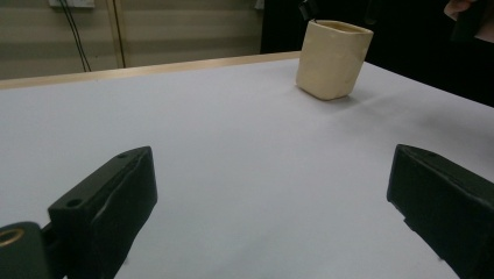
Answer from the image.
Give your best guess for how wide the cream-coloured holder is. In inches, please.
3.8 in
